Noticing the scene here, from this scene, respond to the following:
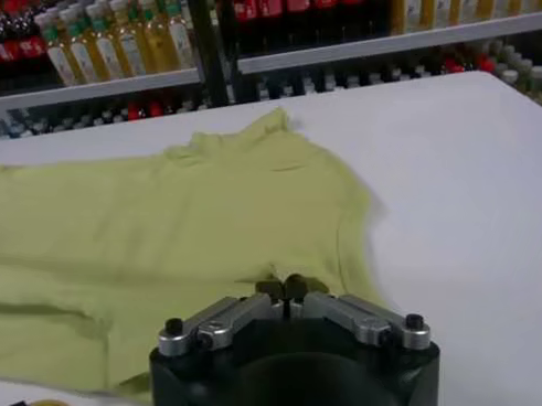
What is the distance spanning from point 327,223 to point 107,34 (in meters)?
0.967

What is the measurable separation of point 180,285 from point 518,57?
124.6 cm

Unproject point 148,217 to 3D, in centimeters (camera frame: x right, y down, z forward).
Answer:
(-12.9, 1.6, 38.7)

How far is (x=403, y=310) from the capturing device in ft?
0.850

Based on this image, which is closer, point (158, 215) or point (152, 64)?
point (158, 215)

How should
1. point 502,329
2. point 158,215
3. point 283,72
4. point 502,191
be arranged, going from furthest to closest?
point 283,72, point 158,215, point 502,191, point 502,329

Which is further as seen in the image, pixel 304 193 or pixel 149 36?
pixel 149 36

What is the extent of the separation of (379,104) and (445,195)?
0.719 ft

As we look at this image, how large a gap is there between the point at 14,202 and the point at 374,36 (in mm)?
919

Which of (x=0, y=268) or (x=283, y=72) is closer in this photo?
(x=0, y=268)

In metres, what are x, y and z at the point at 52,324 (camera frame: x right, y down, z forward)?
(-0.176, 0.098, 0.293)

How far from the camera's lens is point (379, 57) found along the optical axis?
1.202 metres

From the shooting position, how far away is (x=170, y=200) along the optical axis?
40.8 cm

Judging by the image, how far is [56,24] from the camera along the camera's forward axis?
101.7 cm

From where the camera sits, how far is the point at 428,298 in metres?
0.263

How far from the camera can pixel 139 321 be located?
0.924 feet

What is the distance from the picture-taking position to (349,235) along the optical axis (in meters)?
0.320

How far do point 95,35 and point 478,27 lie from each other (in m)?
1.031

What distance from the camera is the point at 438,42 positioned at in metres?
0.975

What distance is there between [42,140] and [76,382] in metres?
0.488

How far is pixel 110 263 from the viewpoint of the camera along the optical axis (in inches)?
13.37

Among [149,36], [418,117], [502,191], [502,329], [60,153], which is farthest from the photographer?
[149,36]

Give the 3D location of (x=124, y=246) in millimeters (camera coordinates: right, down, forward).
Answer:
(-143, 42, 355)
